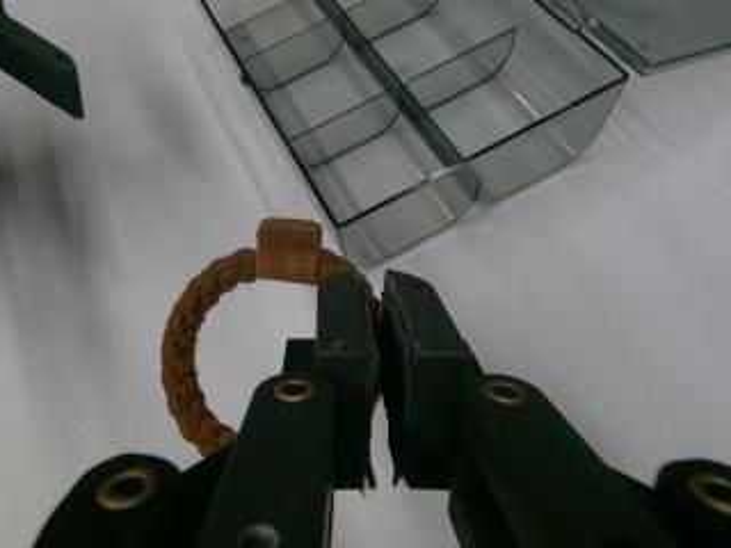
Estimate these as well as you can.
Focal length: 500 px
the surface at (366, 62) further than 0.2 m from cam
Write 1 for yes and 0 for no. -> 1
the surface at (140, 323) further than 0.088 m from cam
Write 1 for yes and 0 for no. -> 1
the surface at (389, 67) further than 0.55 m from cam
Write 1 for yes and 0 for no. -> 0
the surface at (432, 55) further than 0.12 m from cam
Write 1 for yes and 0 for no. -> 1
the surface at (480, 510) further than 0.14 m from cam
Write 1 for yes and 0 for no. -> 0
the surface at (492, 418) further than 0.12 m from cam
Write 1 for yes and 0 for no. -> 0
